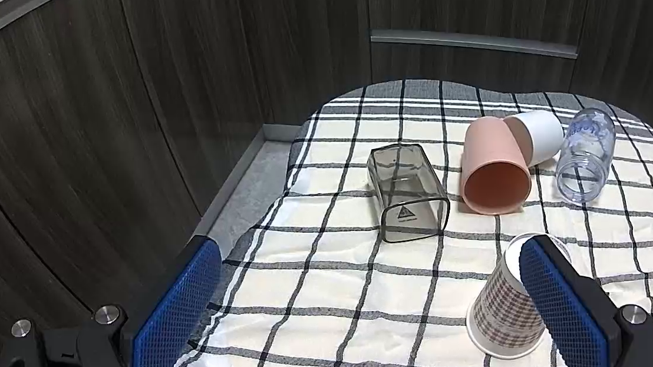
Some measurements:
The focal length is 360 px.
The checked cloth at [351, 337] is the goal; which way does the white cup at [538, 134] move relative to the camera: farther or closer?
closer
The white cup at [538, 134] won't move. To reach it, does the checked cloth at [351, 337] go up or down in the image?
up
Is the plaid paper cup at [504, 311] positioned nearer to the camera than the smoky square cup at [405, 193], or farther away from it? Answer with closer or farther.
closer
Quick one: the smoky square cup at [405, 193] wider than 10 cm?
no
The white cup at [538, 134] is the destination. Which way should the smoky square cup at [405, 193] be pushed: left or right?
right
